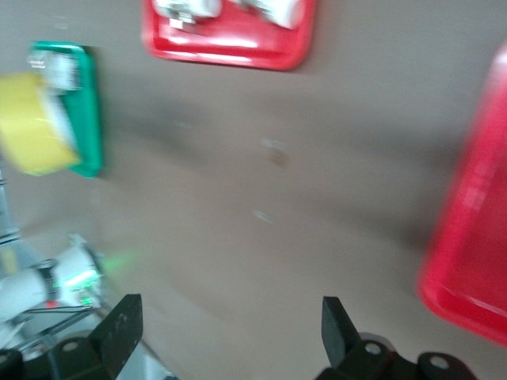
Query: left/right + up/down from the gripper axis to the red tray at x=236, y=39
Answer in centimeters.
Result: left by 1.6, up by 26.2
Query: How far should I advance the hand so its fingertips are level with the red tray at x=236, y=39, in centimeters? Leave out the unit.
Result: 35.2
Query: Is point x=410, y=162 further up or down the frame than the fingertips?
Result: up
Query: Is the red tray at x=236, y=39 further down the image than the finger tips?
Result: no
